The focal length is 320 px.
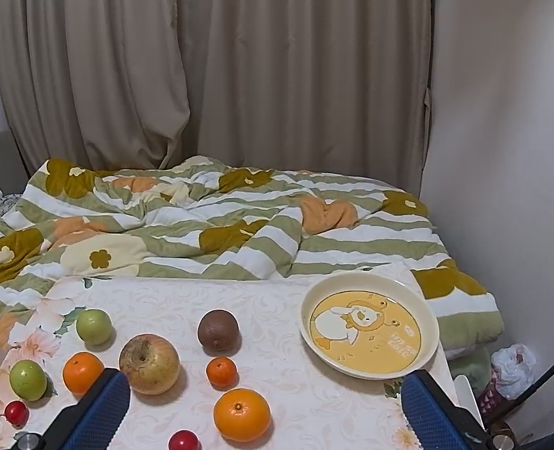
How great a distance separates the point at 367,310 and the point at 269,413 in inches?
9.16

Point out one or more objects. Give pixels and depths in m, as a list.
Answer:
- plate [369, 325]: 0.433 m

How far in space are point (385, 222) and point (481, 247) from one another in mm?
359

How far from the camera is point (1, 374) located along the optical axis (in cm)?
30.9

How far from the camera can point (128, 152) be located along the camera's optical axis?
4.680ft

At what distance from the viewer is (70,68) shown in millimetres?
1183

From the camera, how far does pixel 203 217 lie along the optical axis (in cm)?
107.2

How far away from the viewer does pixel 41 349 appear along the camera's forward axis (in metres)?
0.366

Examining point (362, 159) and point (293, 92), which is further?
point (362, 159)

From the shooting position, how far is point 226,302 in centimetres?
47.8

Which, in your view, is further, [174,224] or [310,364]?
[174,224]

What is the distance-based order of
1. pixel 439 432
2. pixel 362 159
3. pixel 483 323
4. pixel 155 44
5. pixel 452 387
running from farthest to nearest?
pixel 362 159 → pixel 155 44 → pixel 483 323 → pixel 452 387 → pixel 439 432

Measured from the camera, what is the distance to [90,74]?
122.5 cm

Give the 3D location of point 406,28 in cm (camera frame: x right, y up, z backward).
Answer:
(59.6, 94.5, -121.8)

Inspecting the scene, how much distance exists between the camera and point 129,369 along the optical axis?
11.95 inches

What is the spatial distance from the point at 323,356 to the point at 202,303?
21.2 cm

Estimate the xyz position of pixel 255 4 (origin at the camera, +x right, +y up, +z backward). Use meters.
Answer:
(-0.081, 1.000, -1.204)

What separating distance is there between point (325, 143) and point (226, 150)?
481 millimetres
